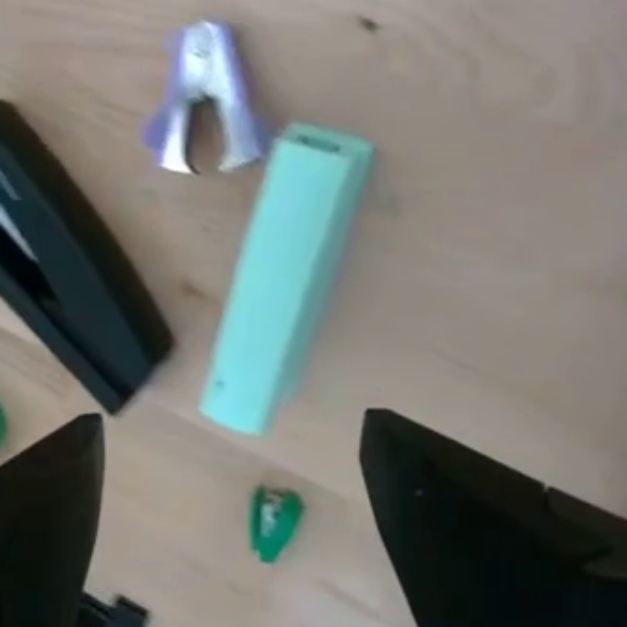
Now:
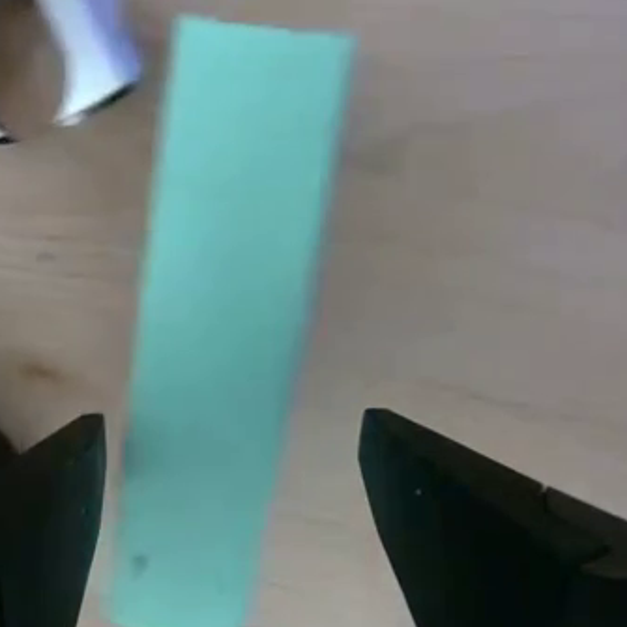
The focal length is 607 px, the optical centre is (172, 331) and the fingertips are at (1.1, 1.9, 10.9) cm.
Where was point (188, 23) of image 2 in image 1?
[284, 139]
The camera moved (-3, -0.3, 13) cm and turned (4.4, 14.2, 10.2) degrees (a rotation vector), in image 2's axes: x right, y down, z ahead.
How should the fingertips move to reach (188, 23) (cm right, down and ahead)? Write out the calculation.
In image 1: (284, 139)
Lens distortion: small
With the camera's turn undone = (284, 139) rotated by (-4.4, -14.2, -10.2) degrees = (102, 187)
Disparity in y = 187 - 23 = 164 px
Pixels from centre = 187 - 331 = -144 px
Depth = (focal length * move down - pixels from centre * move ahead) / disparity = (607 * (-0.3) - (-144) * 13) / 164 = (-182.1 - (-1872)) / 164 = 1689.9 / 164 = 10.3 cm
Right of the camera = (x - centre x) * depth / focal length = (188 - 172) * 10.3 / 607 = 0.3 cm
Down from the camera = (y - centre y) * depth / focal length = (23 - 331) * 10.3 / 607 = -5.2 cm
From the fingertips = (right, down, depth) - fingertips = (0.3, -5.2, 10.3) - (1.1, 1.9, 10.9) = (-0.8, -7.1, -0.6) cm
Between the fingers? no
